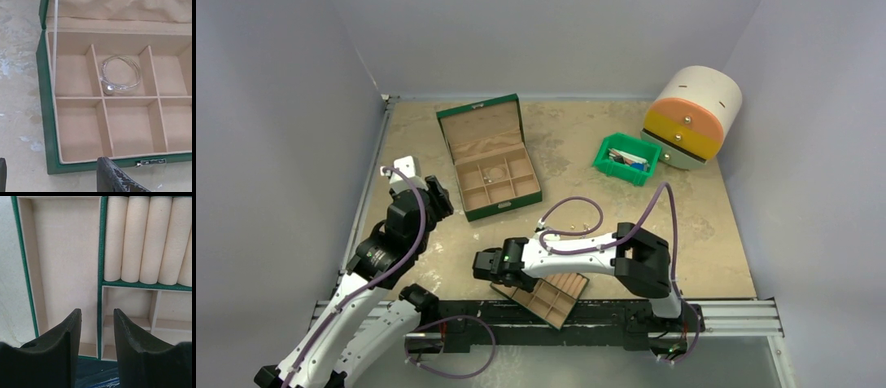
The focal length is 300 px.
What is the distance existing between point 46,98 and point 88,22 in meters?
0.114

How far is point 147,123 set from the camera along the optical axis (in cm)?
42.4

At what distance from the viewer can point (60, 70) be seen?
414mm

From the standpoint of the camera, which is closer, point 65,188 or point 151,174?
point 65,188

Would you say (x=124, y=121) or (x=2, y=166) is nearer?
(x=2, y=166)

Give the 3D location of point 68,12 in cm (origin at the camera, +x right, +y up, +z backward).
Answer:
(-3.6, 10.4, -37.4)

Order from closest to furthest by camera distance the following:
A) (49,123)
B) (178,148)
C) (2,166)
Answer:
(2,166)
(49,123)
(178,148)

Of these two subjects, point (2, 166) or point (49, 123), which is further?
point (49, 123)

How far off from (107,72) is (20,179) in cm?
19.3

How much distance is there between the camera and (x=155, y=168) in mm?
407

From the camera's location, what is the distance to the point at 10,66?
396mm

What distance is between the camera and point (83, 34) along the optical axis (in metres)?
0.385

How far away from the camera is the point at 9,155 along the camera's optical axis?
352 millimetres

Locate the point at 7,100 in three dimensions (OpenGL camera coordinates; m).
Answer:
(-0.115, -0.006, -0.377)

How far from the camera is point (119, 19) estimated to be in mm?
408

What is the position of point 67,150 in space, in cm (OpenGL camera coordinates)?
(-3.8, -7.0, -37.5)

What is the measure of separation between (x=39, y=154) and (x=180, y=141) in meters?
0.201

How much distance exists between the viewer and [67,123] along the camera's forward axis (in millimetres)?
389

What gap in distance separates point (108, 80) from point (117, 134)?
7.7 centimetres

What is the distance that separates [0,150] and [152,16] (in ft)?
0.873

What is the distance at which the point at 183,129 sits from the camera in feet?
1.440

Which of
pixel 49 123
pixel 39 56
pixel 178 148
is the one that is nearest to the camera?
pixel 49 123

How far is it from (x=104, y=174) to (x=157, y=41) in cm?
34.1
